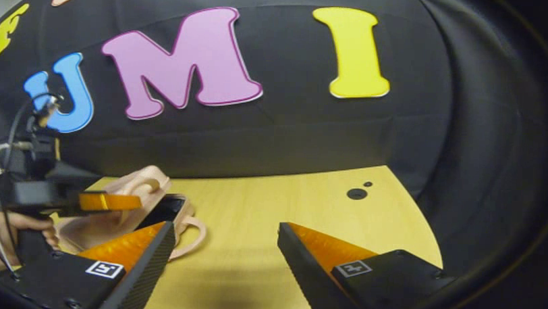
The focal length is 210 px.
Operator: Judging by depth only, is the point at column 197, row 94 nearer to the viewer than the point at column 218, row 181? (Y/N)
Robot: Y.
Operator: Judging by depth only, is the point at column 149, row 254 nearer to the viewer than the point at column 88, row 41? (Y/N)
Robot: Y.
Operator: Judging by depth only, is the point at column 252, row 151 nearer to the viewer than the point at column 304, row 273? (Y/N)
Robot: N.
